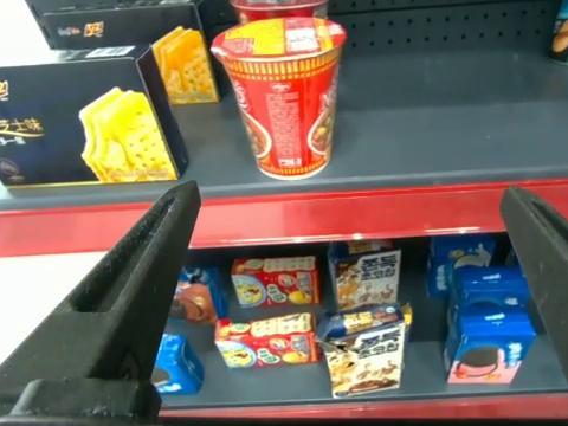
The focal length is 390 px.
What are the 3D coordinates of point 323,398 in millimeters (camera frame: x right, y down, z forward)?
(62, 285, 583)

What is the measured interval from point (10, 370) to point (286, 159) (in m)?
0.257

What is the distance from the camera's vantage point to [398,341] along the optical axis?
50.6cm

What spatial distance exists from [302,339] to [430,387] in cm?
21.0

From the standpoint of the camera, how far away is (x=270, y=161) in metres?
0.318

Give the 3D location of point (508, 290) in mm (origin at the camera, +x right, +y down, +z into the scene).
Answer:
(327, 113, 531)

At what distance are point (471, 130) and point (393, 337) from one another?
0.290m

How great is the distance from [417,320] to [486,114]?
0.403m

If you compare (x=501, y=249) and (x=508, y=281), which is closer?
(x=508, y=281)

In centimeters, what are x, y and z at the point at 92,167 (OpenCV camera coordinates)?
(-16.6, -4.0, 35.2)

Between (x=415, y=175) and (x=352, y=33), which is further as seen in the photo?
(x=352, y=33)

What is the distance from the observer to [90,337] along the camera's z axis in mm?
74

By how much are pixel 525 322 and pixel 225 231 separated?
0.420 m

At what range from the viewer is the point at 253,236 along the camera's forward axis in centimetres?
33.0

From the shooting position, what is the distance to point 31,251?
1.197 ft

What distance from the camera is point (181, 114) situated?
17.75 inches

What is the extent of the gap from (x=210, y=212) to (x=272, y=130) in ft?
0.292

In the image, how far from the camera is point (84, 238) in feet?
1.166

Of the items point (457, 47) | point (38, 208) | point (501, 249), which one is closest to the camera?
point (38, 208)

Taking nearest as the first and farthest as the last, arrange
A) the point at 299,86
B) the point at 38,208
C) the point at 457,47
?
the point at 299,86, the point at 38,208, the point at 457,47

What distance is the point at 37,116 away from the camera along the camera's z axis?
12.81 inches

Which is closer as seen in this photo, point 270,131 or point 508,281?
point 270,131

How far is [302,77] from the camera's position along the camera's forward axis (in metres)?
0.260
